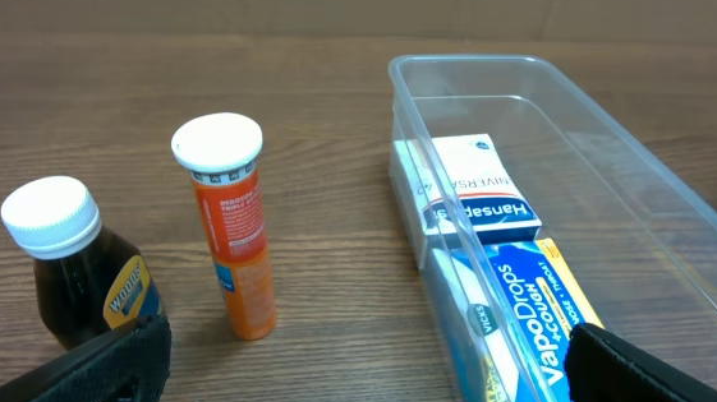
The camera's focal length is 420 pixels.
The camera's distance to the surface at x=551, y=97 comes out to 319 millimetres.
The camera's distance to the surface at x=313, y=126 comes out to 408 millimetres.
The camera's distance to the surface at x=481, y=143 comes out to 324 millimetres.
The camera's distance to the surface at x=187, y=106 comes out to 421 millimetres.
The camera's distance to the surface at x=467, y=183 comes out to 286 millimetres.
